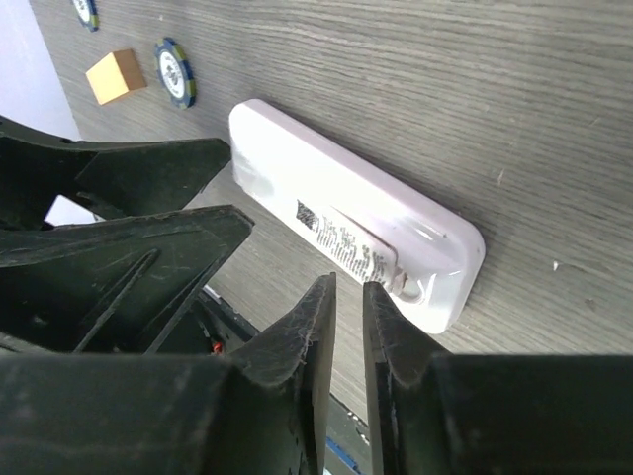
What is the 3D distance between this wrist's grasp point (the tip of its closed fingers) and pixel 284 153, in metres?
0.063

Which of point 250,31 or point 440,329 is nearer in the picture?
point 440,329

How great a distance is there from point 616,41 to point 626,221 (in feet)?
0.146

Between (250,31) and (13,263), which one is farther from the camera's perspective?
(250,31)

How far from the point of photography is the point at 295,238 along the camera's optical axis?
0.238m

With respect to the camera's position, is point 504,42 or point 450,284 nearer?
point 504,42

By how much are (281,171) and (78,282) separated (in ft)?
0.284

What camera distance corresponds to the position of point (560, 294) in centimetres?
12.8

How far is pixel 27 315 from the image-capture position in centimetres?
16.3

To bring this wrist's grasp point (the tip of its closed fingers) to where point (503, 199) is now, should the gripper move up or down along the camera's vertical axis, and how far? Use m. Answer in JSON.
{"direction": "up", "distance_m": 0.029}

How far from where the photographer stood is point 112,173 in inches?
9.24

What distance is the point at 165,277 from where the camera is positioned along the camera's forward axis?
0.577 feet

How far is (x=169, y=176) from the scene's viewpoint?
0.243 m

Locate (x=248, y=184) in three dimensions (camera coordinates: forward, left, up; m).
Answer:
(0.211, 0.032, 0.026)

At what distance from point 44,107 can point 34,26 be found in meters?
0.087

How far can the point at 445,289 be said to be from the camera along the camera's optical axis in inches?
5.52

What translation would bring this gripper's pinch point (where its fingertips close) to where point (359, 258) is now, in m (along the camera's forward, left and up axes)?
(0.010, -0.005, 0.009)

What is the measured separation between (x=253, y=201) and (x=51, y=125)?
418mm

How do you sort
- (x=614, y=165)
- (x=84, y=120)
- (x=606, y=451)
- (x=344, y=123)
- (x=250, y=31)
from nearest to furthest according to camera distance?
(x=606, y=451), (x=614, y=165), (x=344, y=123), (x=250, y=31), (x=84, y=120)

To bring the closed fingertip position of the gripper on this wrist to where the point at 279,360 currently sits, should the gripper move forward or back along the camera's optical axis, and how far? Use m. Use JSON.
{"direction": "back", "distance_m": 0.072}

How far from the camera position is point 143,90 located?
1.010 ft

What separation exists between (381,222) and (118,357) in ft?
0.391

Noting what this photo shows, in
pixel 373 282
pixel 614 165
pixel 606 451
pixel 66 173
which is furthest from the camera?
pixel 66 173

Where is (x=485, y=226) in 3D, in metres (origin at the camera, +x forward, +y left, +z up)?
(0.139, -0.057, 0.004)

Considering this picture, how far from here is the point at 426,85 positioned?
0.437 ft

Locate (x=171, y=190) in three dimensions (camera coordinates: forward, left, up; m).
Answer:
(0.247, 0.080, 0.026)

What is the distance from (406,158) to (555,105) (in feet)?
0.183
